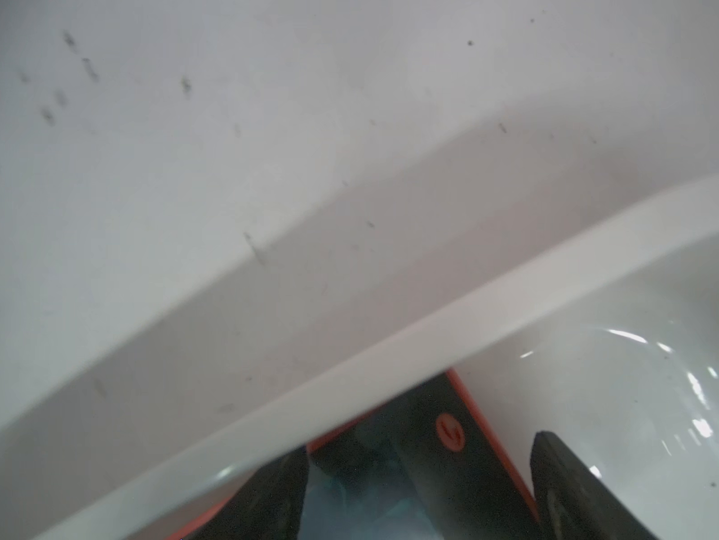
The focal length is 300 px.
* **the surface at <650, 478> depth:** 9.1 centimetres
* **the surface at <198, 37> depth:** 13.6 centimetres
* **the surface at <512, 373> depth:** 10.5 centimetres
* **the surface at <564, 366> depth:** 10.0 centimetres
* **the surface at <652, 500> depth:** 9.1 centimetres
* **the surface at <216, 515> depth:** 7.1 centimetres
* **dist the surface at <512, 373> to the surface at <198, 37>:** 17.9 centimetres
